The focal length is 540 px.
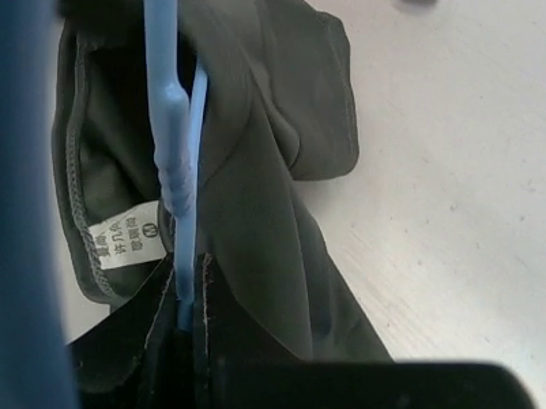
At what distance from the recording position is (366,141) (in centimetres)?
42.1

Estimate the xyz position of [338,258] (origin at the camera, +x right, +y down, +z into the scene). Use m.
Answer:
(0.047, 0.039, 0.397)

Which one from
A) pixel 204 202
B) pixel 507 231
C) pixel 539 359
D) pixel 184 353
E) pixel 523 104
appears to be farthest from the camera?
pixel 523 104

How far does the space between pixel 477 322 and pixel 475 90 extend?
0.18 m

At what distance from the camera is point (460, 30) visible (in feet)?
1.46

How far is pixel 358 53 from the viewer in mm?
442

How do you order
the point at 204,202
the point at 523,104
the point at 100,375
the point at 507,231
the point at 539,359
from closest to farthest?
the point at 100,375 < the point at 204,202 < the point at 539,359 < the point at 507,231 < the point at 523,104

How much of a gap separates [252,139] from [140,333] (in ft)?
0.41

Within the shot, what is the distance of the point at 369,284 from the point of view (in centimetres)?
39.1

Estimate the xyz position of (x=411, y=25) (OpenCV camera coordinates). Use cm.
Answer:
(11.2, -14.6, 44.8)

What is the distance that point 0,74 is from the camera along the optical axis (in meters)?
0.04

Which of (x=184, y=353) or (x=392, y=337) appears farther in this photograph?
(x=392, y=337)

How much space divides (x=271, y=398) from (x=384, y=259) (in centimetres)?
37.2

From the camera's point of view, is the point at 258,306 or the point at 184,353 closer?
the point at 184,353

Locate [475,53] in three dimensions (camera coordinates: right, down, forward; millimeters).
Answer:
(159, -119, 439)

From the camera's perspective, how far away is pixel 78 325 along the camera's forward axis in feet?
1.26

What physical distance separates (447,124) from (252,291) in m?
0.28

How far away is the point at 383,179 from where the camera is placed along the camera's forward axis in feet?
1.35

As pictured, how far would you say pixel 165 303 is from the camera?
104 millimetres

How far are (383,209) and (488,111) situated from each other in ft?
0.37

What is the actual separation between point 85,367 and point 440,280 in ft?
1.16

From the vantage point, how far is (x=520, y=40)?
0.44 metres

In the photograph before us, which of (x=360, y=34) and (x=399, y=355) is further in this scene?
(x=360, y=34)
